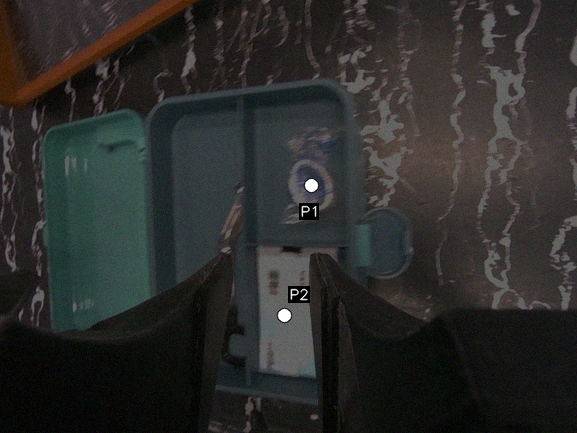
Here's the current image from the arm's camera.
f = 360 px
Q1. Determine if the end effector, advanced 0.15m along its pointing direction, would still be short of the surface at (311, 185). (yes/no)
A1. no

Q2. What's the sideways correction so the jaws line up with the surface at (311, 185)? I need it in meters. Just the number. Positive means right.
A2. 0.025

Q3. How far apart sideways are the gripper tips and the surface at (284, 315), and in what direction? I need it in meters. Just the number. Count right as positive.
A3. 0.005

